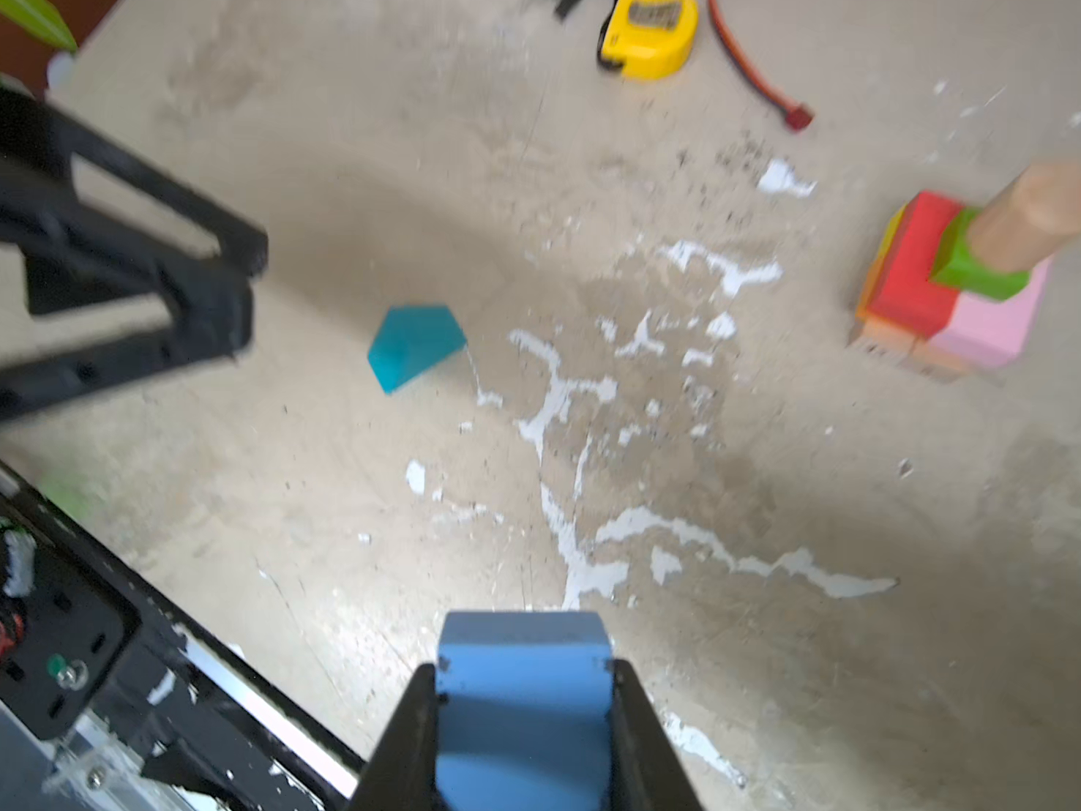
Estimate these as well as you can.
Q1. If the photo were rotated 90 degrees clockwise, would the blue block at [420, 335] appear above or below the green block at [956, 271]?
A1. above

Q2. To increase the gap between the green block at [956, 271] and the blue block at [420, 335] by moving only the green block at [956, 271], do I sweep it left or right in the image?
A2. right

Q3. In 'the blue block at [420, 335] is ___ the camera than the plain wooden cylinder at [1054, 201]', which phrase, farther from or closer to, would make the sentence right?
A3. farther from

